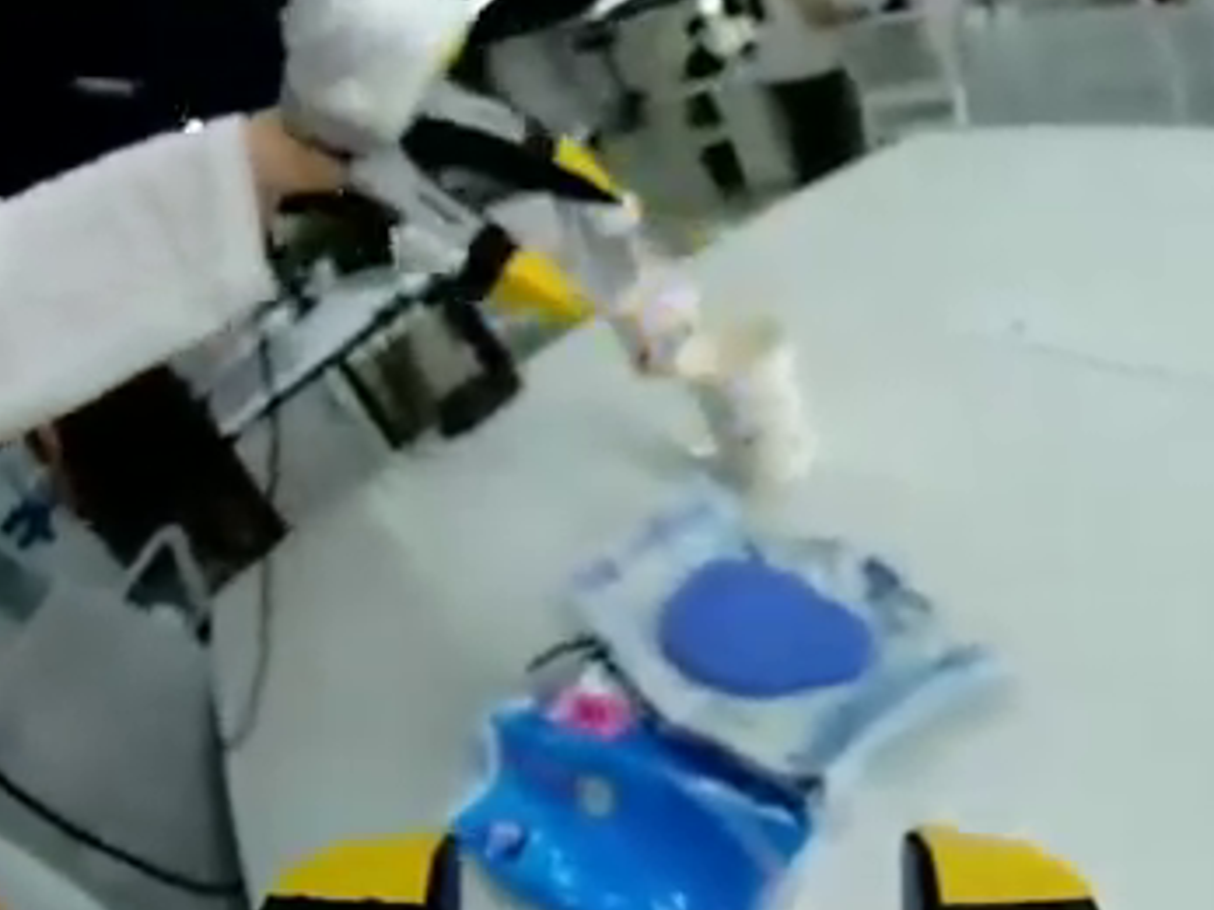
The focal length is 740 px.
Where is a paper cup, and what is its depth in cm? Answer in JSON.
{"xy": [743, 376], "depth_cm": 38.6}
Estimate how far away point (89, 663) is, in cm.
41.7
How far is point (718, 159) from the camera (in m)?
3.944
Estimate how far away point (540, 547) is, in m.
0.486
